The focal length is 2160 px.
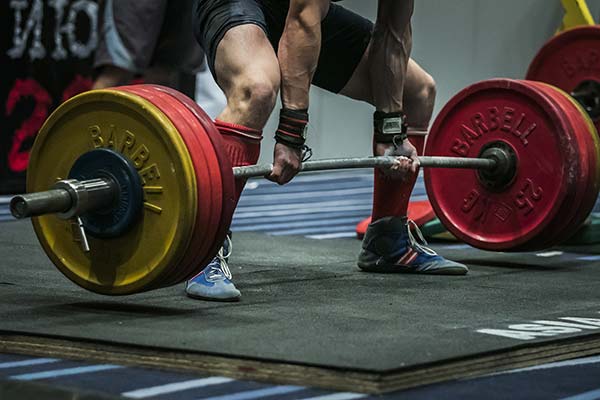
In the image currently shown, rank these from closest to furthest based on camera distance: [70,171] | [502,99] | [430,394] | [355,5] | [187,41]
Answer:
[430,394]
[70,171]
[502,99]
[187,41]
[355,5]

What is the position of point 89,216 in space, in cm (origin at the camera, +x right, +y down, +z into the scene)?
(-43, 3, 437)

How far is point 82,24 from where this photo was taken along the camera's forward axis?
382 inches

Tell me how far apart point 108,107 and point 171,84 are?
5467mm

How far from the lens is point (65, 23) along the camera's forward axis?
9612 mm

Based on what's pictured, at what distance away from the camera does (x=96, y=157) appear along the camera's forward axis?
435 cm

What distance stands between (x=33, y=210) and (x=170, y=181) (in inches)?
10.8

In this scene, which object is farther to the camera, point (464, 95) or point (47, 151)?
point (464, 95)

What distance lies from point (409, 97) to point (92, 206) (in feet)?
5.51

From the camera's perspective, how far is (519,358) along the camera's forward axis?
3.84 metres

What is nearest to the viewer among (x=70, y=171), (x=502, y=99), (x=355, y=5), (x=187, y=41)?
(x=70, y=171)

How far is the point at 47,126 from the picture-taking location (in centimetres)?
449

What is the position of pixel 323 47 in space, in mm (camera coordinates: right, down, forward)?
(59, -386, 5473)

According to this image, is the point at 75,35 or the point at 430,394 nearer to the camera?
the point at 430,394

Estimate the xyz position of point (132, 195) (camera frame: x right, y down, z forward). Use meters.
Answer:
(-0.33, -0.01, 4.27)

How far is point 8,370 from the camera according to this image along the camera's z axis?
364 centimetres

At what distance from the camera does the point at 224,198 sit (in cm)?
425

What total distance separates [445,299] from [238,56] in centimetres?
73

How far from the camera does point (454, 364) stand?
364cm

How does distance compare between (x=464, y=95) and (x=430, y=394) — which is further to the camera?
(x=464, y=95)

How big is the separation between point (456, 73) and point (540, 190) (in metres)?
6.08

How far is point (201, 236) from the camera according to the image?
4.20 m

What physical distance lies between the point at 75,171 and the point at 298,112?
614mm
